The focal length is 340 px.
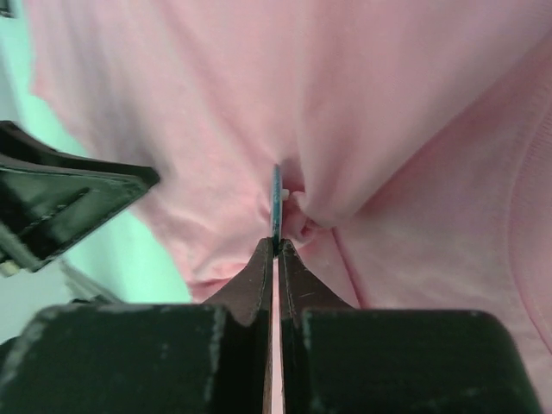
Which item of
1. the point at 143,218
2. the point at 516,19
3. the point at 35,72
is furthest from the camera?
the point at 35,72

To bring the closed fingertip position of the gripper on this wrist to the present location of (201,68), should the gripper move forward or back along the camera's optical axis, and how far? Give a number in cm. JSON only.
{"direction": "forward", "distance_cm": 3.8}

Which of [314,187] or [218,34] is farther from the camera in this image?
[218,34]

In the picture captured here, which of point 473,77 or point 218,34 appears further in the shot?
point 218,34

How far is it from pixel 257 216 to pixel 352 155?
2.76 inches

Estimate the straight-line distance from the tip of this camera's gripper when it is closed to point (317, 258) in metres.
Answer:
0.02

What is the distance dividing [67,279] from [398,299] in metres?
0.71

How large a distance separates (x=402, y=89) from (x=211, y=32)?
0.11 meters

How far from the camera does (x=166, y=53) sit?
0.682ft

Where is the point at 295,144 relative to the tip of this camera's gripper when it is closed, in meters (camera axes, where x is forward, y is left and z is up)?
(0.001, -0.008, 0.046)

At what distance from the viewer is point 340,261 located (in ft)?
0.49

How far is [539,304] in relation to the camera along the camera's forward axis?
98mm

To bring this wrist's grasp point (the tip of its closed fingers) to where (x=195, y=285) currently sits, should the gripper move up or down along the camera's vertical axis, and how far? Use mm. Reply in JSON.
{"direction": "down", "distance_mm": 39}

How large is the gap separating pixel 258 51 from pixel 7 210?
179 mm

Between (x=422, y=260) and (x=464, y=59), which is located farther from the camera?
(x=422, y=260)

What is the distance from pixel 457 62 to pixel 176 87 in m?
0.17

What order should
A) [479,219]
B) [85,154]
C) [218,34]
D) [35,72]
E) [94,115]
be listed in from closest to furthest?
[479,219] < [218,34] < [94,115] < [85,154] < [35,72]

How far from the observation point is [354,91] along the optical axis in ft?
0.40

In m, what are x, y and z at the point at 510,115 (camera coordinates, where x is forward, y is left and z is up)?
(0.091, -0.063, 0.026)

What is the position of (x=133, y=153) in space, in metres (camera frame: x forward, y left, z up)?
(0.280, 0.122, 0.047)

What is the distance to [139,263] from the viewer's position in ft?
1.15

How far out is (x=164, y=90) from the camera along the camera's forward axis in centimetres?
22.1

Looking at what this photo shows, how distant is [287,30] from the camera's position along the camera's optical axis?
140 millimetres

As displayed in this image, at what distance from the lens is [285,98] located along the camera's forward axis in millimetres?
150

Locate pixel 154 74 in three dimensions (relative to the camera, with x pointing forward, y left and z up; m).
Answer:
(0.224, 0.084, 0.090)

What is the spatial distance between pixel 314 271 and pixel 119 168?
0.18 m

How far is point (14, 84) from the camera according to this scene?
547 millimetres
